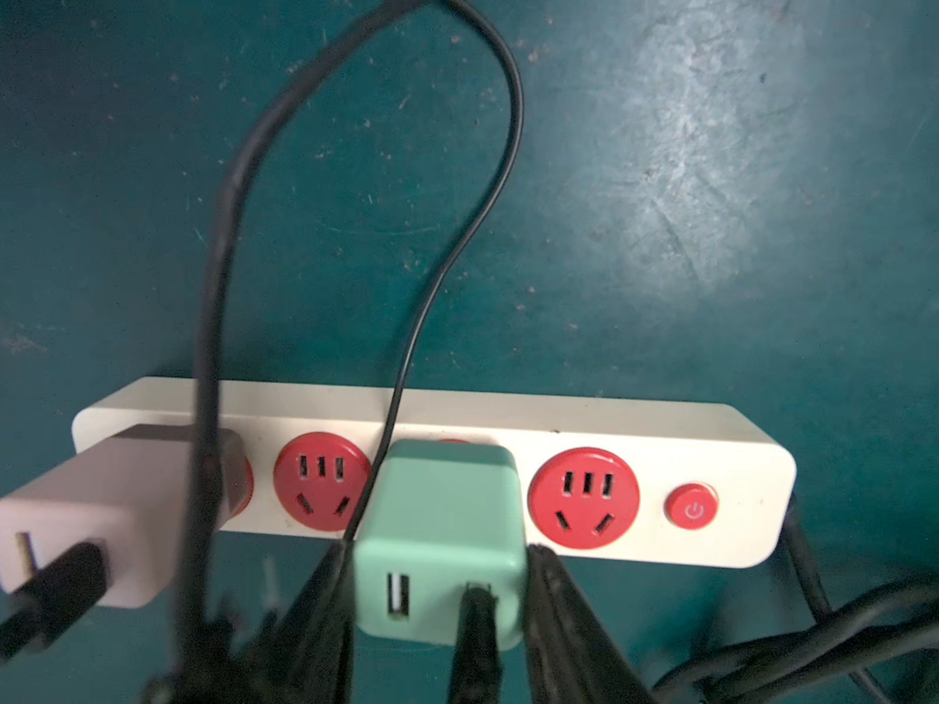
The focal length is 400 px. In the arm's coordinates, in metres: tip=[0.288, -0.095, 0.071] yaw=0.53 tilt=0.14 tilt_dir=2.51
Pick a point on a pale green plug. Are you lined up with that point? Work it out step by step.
Pale green plug: at (442, 542)
Where the gripper would land: (444, 569)
Offset right in the picture ~ -0.001 m
Offset up in the picture ~ 0.011 m
Picture right, in the arm's axes = (cos(yaw), sin(yaw)) = (cos(0.53), sin(0.53)) = (0.863, 0.506)
Picture up, in the arm's axes = (-sin(yaw), cos(yaw)) = (-0.506, 0.863)
Move = offset right * picture right + offset up * picture up = -0.001 * (0.863, 0.506) + 0.011 * (-0.506, 0.863) = (-0.006, 0.009) m
New position = tip + move = (0.288, -0.095) + (-0.006, 0.009) = (0.282, -0.086) m
Distance to move = sqrt((-0.006)**2 + 0.009**2) = 0.011 m
Lined up (within 0.02 m)? 0.011 < 0.02, so yes
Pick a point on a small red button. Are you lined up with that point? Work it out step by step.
Small red button: at (691, 505)
Where the gripper would land: (444, 569)
Offset right in the picture ~ 0.077 m
Offset up in the picture ~ -0.008 m, ignoring height (the point only appears above the landing spot because of the viewpoint)
Picture right, in the arm's axes = (cos(yaw), sin(yaw)) = (cos(0.53), sin(0.53)) = (0.863, 0.506)
Picture up, in the arm's axes = (-sin(yaw), cos(yaw)) = (-0.506, 0.863)
Move = offset right * picture right + offset up * picture up = 0.077 * (0.863, 0.506) + (-0.008) * (-0.506, 0.863) = (0.070, 0.032) m
New position = tip + move = (0.288, -0.095) + (0.070, 0.032) = (0.358, -0.063) m
Distance to move = sqrt(0.070**2 + 0.032**2) = 0.077 m
Lined up (within 0.02 m)? 0.077 >= 0.02, so no
